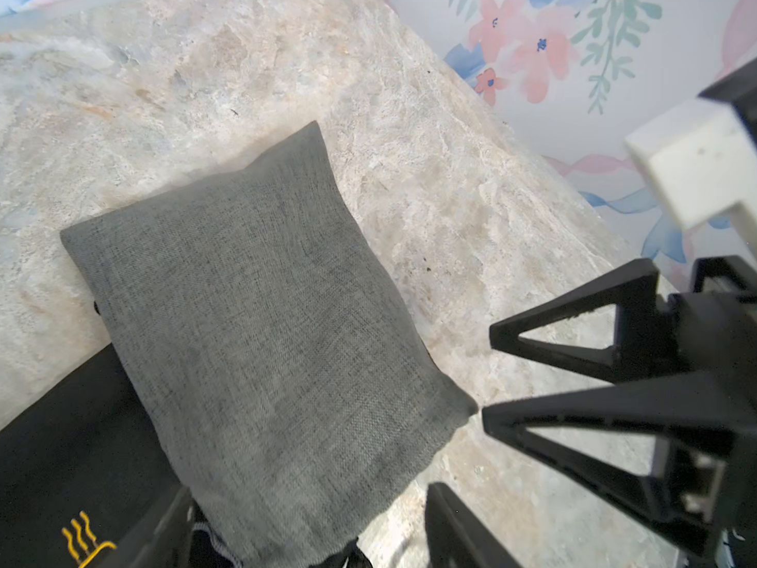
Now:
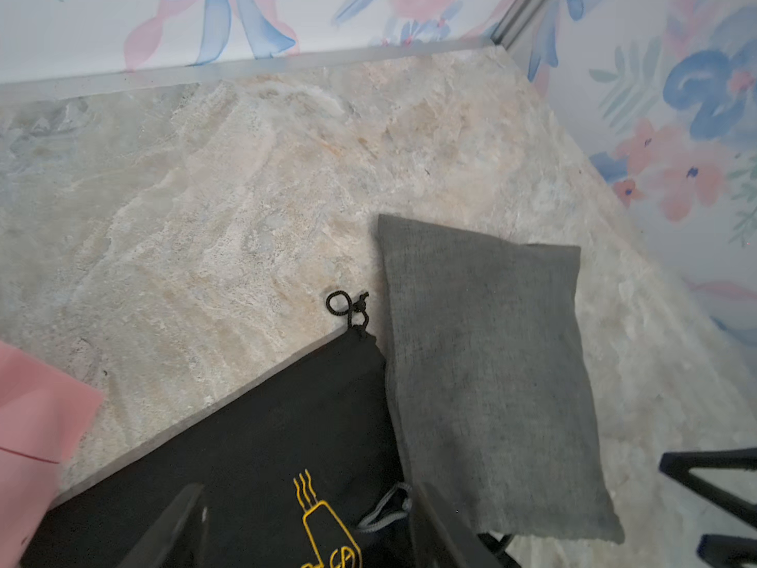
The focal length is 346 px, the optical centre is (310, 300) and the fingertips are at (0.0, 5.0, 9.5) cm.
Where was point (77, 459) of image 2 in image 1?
out of view
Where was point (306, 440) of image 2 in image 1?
[75, 478]
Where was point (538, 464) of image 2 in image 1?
[335, 438]
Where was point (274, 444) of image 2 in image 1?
[27, 497]
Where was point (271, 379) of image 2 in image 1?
[10, 425]
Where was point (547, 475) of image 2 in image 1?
[355, 435]
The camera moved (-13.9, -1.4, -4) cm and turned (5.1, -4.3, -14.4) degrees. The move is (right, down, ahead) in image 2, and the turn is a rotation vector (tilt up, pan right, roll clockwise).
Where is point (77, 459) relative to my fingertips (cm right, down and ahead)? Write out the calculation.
Same point in image 1: out of view, so can't triangulate
Depth by eye ≈ 20.4 cm
Right of the camera ≈ -13.7 cm
Down from the camera ≈ 8.8 cm
From the fingertips = (right, down, depth) − fingertips = (-13.7, 8.8, 20.4) − (0.0, 5.0, 9.5) = (-13.7, 3.8, 10.9) cm
Is that point where the fingertips would close? no
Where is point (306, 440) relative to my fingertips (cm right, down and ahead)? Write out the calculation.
Same point in image 1: (75, 478)
Lens distortion: small
Corrected for the turn = (75, 478) rotated by (-5.1, 4.3, 14.4) degrees = (63, 446)
Disparity in x = 63 − 306 = -243 px
Pixels from centre = 63 − 310 = -247 px
Depth = (focal length × move right − pixels from centre × move ahead) / disparity = (346 × (-13.9) − (-247) × (-4)) / (-243) = (-4809.4 − 988) / (-243) = -5797.4 / (-243) = 23.9 cm
Right of the camera ≈ -0.3 cm
Down from the camera ≈ 9.0 cm
From the fingertips = (right, down, depth) − fingertips = (-0.3, 9.0, 23.9) − (0.0, 5.0, 9.5) = (-0.3, 4.0, 14.4) cm
Is that point where the fingertips would close? no
